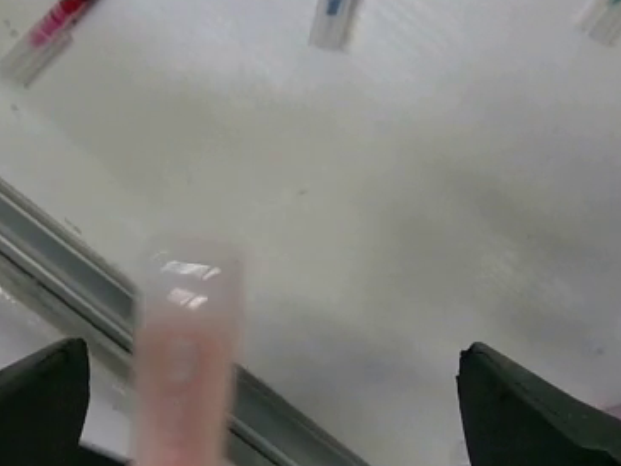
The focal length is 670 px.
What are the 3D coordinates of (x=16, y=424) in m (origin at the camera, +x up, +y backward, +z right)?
(-0.032, -0.109, -0.049)

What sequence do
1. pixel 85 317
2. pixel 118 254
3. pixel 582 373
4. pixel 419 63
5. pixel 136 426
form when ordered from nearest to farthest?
pixel 136 426 < pixel 419 63 < pixel 582 373 < pixel 118 254 < pixel 85 317

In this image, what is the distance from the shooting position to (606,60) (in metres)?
0.24

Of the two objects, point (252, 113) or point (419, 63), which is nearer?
point (419, 63)

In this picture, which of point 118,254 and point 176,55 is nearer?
point 176,55

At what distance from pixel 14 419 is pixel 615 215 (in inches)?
9.03

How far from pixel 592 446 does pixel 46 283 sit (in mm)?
365

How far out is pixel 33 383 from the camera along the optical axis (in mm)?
115

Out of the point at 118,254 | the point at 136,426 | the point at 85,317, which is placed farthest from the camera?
the point at 85,317

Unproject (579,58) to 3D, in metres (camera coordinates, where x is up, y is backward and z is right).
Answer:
(0.062, -0.243, 0.096)

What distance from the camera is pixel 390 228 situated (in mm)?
297

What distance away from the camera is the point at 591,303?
0.28m

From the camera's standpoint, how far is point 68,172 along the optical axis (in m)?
0.35

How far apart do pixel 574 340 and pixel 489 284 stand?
1.71 inches

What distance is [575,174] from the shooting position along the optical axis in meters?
0.26

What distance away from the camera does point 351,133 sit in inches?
11.24

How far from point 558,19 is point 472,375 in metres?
0.16

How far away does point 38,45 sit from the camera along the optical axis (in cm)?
32.4

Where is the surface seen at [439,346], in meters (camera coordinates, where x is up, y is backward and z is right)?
(-0.053, -0.313, 0.061)

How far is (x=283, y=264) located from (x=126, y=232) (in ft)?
0.29

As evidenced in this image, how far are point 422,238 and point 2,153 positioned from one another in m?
0.23

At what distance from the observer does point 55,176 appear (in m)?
0.35

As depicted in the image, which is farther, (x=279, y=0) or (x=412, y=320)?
(x=412, y=320)
